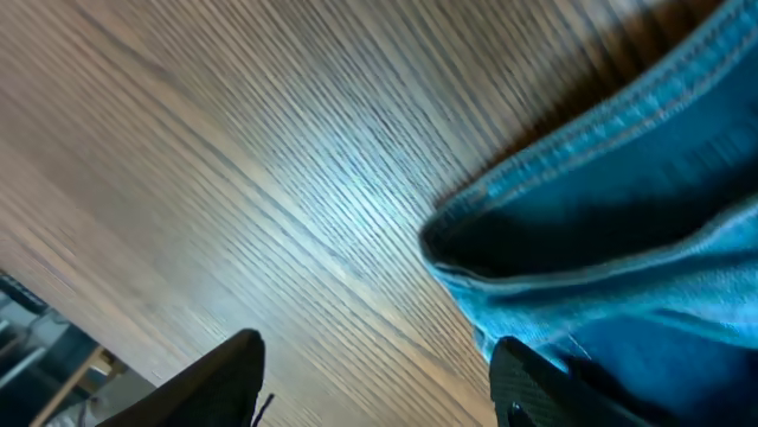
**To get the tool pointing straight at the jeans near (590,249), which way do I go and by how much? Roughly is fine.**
Right: 8 centimeters / up: 0 centimeters

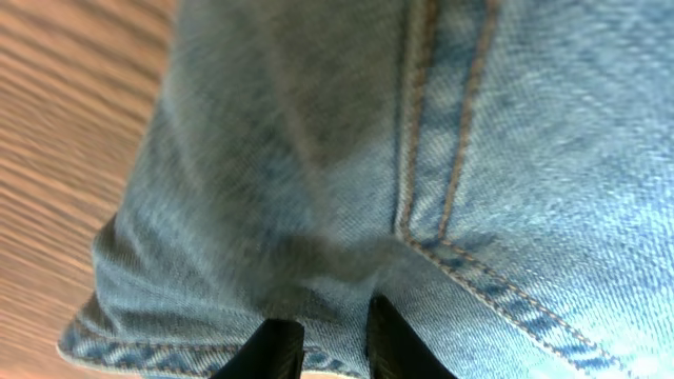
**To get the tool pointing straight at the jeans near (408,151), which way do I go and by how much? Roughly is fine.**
Right: 2 centimeters / up: 5 centimeters

